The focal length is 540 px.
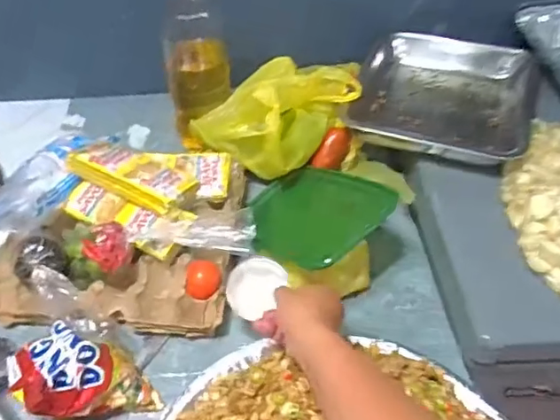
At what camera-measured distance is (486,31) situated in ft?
3.113

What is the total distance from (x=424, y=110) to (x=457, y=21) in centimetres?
21.8

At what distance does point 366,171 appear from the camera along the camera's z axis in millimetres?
792

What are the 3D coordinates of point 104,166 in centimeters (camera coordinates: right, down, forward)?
(-23.0, -5.7, 69.4)

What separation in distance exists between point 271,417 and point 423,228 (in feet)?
1.168

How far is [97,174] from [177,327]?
8.86 inches

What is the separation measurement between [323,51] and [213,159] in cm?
36.7

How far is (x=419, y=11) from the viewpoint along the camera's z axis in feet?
3.036

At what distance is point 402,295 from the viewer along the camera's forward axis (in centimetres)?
68.8

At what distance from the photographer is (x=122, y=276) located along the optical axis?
661 mm

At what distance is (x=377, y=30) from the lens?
0.938 metres

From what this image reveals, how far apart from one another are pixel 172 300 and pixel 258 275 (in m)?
0.104

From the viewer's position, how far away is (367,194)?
0.681 m

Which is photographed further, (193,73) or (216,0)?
(216,0)

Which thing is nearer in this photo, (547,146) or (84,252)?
(84,252)

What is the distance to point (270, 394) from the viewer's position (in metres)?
0.512

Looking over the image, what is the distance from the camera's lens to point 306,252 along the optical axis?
0.707 metres

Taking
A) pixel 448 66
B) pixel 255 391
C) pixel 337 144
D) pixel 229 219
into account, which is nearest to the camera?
pixel 255 391

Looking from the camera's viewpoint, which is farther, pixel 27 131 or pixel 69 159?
pixel 27 131

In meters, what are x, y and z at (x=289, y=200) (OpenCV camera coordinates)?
(0.012, -0.013, 0.763)

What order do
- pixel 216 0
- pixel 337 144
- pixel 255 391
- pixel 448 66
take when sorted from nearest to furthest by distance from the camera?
pixel 255 391 < pixel 337 144 < pixel 448 66 < pixel 216 0

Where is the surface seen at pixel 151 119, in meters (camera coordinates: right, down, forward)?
(-0.242, -0.171, 1.007)

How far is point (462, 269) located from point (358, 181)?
0.223m
